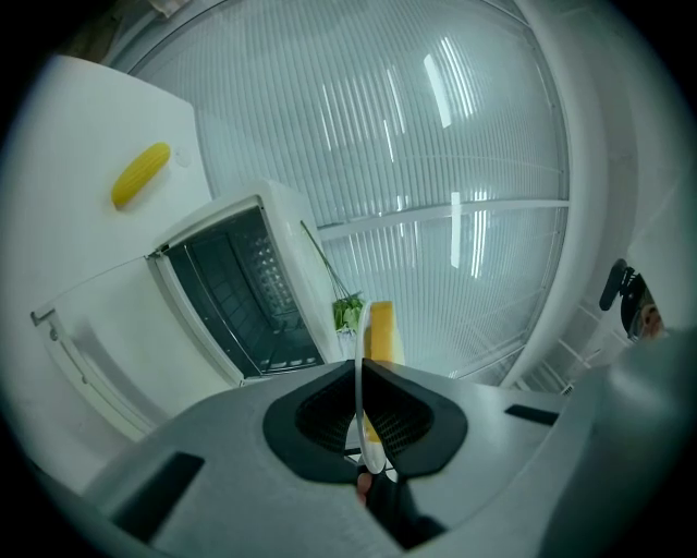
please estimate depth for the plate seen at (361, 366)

3.8 in

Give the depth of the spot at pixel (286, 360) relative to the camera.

12.8 in

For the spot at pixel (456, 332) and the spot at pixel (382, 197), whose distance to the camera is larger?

the spot at pixel (456, 332)

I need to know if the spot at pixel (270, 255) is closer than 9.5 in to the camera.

no

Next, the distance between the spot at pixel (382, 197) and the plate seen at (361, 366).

16.5 in

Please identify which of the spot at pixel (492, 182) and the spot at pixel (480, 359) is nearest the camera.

the spot at pixel (492, 182)

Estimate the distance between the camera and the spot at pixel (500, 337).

29.8 in

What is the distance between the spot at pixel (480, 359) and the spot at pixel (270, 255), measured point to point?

49.5 in

